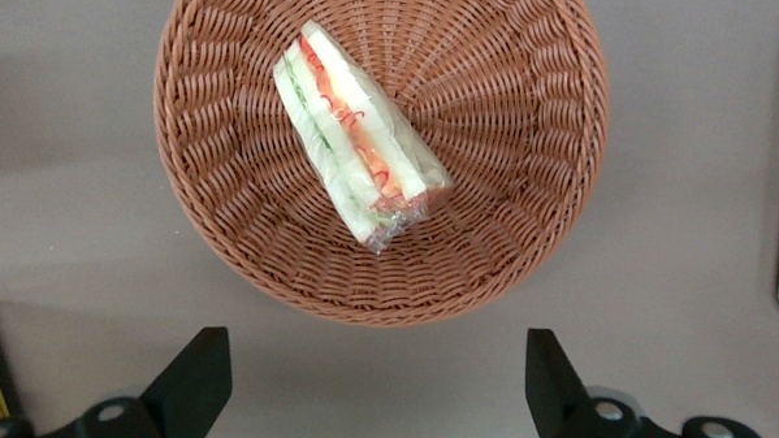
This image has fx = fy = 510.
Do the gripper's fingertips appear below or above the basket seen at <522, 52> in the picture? In the picture, the gripper's fingertips are below the basket seen at <522, 52>.
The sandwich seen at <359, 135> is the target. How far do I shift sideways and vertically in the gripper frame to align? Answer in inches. It's 0.8 in left and 2.1 in up in the gripper's frame.
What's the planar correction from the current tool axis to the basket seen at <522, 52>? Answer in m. Aligning the claw with the basket seen at <522, 52> in the gripper's frame takes 0.085 m right and 0.105 m up.
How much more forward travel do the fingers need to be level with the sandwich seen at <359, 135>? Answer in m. Estimated 0.128 m.
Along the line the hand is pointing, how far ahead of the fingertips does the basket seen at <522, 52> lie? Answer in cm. 21.0 cm forward.
